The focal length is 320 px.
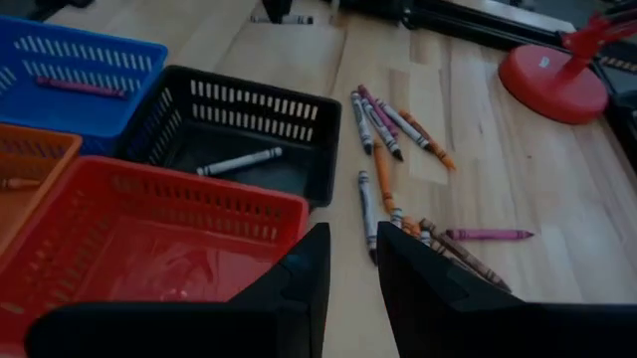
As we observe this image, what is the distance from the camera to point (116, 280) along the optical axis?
0.218m

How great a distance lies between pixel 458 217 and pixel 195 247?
23.4cm

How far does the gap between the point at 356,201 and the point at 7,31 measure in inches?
13.19

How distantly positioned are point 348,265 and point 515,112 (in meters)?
0.327

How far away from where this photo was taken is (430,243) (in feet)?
0.918

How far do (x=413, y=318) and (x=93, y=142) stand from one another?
0.237m

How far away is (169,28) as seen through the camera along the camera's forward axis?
1.284 feet

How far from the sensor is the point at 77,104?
11.72 inches

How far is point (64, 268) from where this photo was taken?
199mm

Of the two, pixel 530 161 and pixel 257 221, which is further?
pixel 530 161

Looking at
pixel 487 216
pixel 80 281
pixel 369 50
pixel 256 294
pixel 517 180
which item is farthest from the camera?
pixel 369 50

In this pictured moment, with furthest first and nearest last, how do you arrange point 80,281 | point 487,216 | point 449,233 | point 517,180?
point 517,180 > point 487,216 > point 449,233 > point 80,281

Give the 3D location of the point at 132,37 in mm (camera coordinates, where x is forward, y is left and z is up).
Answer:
(369, 217, 165)

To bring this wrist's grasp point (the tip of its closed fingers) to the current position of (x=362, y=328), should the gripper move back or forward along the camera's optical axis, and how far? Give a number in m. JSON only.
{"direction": "forward", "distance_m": 0.122}

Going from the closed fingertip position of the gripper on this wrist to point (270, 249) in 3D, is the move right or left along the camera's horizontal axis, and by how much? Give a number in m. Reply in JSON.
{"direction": "left", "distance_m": 0.051}

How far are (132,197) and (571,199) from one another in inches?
16.74

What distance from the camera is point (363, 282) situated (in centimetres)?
25.1

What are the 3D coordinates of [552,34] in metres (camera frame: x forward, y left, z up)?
(0.543, -0.391, 0.248)

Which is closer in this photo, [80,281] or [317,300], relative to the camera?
[317,300]

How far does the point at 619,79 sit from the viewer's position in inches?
18.54

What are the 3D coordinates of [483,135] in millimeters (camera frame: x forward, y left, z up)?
(384, -192, 53)

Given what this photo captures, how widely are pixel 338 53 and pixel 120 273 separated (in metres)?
0.350

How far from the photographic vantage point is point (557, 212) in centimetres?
33.5

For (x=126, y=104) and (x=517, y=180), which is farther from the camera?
(x=517, y=180)

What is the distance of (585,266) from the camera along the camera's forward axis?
0.302m

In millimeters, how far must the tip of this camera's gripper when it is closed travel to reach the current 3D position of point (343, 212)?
177

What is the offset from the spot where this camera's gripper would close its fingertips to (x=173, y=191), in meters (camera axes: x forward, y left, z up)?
(0.111, 0.112, 0.011)
